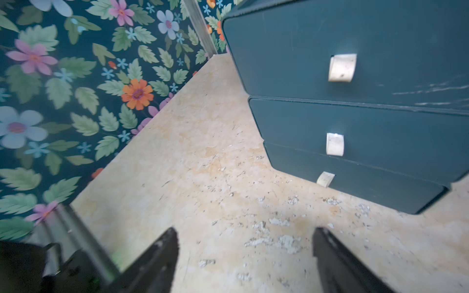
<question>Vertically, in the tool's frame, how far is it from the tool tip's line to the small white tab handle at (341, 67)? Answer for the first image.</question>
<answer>8.1 centimetres up</answer>
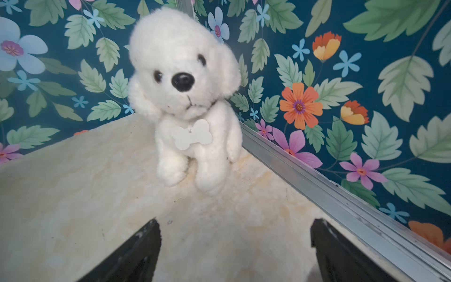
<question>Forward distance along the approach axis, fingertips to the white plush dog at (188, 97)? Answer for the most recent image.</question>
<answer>11.0 centimetres</answer>
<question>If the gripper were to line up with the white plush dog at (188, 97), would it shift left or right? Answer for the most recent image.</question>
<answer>left</answer>
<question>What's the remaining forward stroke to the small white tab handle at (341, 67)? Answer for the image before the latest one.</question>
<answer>5.2 centimetres</answer>
